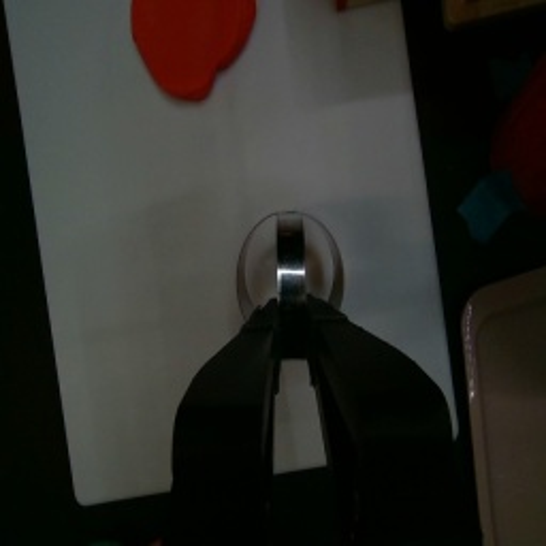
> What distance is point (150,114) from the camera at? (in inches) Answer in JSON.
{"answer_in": 9.0}
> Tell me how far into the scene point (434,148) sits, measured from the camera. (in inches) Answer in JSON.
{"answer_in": 8.5}
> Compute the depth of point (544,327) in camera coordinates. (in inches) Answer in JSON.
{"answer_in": 8.4}
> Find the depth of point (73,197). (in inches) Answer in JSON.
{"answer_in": 9.3}
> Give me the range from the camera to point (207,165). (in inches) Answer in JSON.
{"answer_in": 8.8}
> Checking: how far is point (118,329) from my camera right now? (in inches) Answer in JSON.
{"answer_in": 9.2}
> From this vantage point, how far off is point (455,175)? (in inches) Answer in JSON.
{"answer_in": 8.5}
